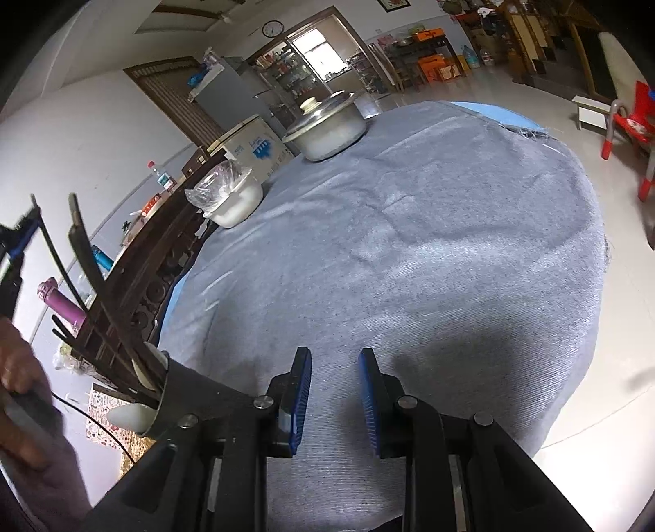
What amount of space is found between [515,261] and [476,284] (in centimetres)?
3.8

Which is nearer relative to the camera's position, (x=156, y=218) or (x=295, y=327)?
(x=295, y=327)

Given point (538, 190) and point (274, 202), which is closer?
point (538, 190)

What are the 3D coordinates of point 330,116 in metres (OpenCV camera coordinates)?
(-0.002, -0.351, 0.425)

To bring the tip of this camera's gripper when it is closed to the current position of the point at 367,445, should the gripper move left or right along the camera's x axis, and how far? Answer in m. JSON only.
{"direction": "right", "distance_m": 0.022}

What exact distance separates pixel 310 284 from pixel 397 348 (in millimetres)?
133

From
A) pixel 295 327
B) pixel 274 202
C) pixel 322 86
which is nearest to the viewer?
pixel 295 327

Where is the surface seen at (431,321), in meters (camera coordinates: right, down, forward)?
(0.072, 0.023, 0.172)

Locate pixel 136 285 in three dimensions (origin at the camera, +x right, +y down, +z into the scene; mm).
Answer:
(-502, -8, 505)

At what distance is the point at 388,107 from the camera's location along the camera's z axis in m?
2.710

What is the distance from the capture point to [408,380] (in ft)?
0.513

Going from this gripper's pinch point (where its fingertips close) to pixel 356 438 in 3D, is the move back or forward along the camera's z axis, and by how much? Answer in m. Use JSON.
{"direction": "forward", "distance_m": 0.022}

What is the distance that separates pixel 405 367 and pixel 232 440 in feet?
0.430

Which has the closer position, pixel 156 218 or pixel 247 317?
pixel 247 317

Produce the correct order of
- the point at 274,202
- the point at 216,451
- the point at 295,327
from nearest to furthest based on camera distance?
the point at 216,451 → the point at 295,327 → the point at 274,202

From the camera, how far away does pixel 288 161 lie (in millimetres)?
2329

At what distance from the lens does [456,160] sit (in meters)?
0.262

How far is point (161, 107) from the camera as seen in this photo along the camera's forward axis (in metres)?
1.655

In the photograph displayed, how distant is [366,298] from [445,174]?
18.5 centimetres

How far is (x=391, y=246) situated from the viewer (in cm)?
23.9

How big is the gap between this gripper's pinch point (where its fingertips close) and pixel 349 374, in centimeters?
6.4

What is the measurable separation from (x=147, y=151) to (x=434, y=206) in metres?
2.406

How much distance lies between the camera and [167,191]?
0.904 m

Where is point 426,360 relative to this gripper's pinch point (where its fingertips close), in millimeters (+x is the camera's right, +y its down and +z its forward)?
(63, 12, 28)

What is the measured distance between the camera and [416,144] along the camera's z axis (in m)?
0.341

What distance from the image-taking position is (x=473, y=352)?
14.0 centimetres

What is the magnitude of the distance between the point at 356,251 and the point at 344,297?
0.191ft
